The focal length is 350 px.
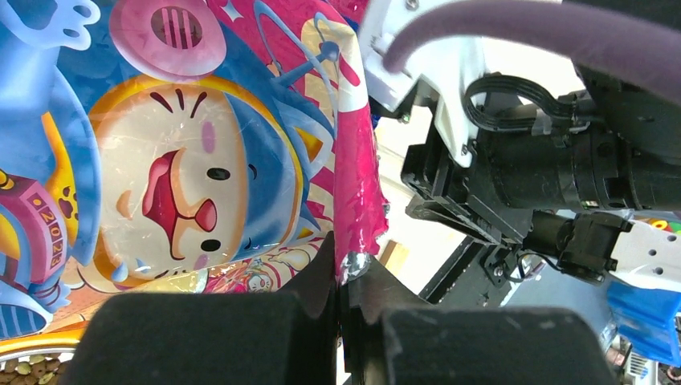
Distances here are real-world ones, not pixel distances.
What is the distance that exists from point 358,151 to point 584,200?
12.3cm

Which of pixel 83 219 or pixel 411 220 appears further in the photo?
pixel 411 220

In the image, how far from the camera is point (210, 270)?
6.14 inches

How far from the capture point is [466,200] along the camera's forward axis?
0.564 ft

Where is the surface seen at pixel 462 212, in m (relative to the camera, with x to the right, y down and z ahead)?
(0.066, 0.011, 0.196)

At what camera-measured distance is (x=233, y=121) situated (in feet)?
0.492

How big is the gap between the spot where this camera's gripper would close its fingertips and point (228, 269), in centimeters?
5.6

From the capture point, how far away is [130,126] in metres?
0.143

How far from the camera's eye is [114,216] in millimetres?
144

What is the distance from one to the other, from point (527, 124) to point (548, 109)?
1.3cm

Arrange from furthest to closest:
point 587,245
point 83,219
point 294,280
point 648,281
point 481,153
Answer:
1. point 587,245
2. point 648,281
3. point 481,153
4. point 83,219
5. point 294,280

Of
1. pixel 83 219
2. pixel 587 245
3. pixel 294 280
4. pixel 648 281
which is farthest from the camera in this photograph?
pixel 587 245

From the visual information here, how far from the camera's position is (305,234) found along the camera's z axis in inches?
6.17

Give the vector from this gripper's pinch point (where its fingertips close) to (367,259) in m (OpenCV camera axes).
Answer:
(0.006, 0.000, -0.050)

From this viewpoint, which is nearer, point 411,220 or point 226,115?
point 226,115

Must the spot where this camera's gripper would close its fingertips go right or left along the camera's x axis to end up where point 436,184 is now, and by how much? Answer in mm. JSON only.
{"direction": "right", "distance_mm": 45}

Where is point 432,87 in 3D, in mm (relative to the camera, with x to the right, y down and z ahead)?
(34, -42, 137)

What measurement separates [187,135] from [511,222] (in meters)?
0.178

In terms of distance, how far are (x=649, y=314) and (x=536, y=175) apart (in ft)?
2.525

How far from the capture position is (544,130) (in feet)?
0.530

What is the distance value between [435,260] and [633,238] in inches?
8.83

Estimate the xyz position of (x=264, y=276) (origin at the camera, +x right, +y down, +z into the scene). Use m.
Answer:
(-0.036, 0.037, 0.155)

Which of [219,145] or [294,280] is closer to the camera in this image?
[294,280]

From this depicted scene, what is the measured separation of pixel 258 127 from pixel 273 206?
0.036 metres

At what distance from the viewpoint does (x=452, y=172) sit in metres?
0.172

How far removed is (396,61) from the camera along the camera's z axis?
0.131m

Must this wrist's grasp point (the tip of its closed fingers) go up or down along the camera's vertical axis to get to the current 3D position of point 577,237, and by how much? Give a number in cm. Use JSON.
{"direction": "down", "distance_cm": 3.8}
